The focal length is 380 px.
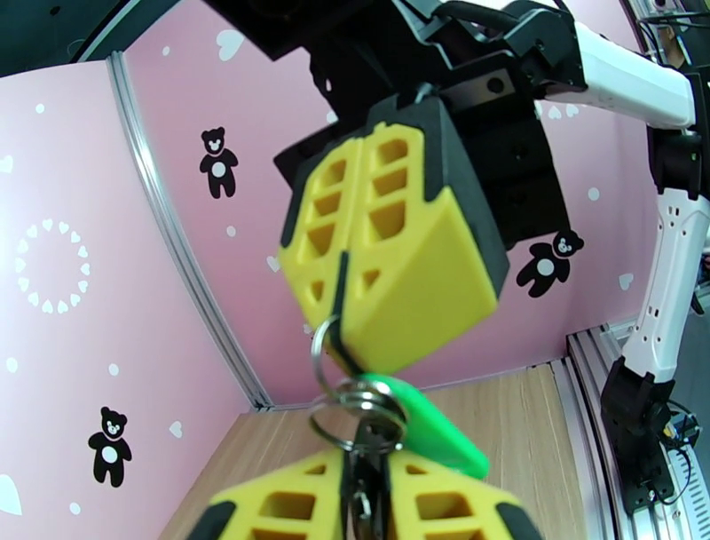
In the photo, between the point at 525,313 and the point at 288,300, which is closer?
the point at 525,313

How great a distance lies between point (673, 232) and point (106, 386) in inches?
33.78

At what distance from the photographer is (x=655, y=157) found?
284mm

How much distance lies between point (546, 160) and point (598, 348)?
597 mm

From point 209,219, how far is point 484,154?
2.379 feet

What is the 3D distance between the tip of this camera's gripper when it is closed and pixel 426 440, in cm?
1.6

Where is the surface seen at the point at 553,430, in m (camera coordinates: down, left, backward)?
(0.220, -0.273, -0.455)

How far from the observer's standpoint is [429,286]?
77 millimetres

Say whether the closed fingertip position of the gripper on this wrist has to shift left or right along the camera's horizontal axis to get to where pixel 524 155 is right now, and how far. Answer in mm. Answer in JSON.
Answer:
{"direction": "right", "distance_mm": 52}

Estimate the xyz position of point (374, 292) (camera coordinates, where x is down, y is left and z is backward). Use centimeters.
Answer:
(0.3, -0.2, -7.5)

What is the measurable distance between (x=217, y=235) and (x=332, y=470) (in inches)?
29.46

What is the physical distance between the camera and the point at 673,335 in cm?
27.4

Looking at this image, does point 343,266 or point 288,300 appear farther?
point 288,300

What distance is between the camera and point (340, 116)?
0.143 m

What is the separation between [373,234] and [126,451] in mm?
695

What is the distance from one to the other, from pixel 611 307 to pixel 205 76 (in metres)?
0.922

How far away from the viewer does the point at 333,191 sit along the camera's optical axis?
0.325ft

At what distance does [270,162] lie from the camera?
0.658 m

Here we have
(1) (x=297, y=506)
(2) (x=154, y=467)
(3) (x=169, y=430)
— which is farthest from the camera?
(3) (x=169, y=430)

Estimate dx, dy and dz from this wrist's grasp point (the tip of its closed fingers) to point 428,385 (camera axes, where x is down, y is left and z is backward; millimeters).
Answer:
(176, -130, -670)

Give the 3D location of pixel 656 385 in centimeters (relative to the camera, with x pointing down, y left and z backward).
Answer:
(11.1, -30.3, -27.9)

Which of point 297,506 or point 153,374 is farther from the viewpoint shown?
point 153,374

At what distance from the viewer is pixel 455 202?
78mm

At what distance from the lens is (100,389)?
51.1cm

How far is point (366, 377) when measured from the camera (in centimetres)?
7.6

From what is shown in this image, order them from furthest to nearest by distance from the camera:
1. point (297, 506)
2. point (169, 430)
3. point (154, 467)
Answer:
point (169, 430) → point (154, 467) → point (297, 506)

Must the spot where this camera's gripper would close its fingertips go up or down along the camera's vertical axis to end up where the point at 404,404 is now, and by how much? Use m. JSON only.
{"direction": "up", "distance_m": 0.021}
